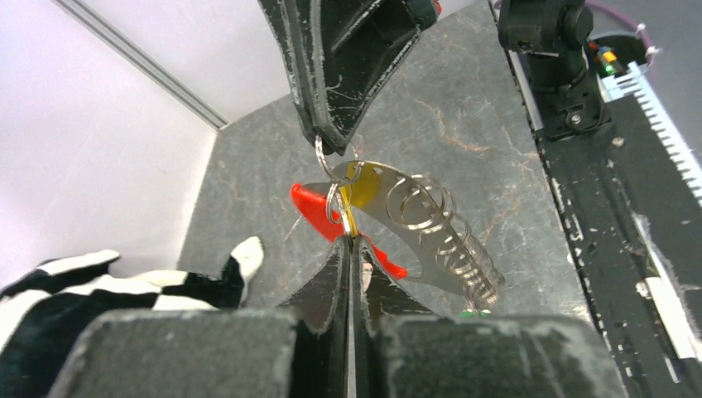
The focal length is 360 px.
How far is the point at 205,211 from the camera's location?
31.00 inches

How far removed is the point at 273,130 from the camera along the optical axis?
2.640 ft

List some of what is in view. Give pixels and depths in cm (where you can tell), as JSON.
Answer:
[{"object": "keyring", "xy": [463, 258]}, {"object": "table", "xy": [463, 108], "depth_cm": 55.0}, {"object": "yellow key", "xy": [362, 184]}]

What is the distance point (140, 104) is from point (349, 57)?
0.83 m

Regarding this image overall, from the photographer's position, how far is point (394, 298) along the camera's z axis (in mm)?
85

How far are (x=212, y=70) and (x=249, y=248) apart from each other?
18.93 inches

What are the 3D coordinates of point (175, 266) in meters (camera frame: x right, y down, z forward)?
(-0.387, 0.142, 0.762)

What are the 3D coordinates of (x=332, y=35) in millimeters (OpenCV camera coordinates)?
(-9, -62, 133)

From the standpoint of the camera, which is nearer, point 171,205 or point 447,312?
point 447,312

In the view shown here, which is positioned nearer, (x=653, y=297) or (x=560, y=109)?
(x=653, y=297)

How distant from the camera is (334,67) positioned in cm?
13.1

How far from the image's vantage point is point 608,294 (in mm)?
343

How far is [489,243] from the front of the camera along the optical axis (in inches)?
16.82

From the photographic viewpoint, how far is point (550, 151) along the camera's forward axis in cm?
44.4

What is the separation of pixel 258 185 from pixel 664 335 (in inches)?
25.51

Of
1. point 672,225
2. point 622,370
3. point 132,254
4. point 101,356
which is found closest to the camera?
point 101,356

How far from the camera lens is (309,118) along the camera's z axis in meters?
0.13

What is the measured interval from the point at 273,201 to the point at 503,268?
1.420ft
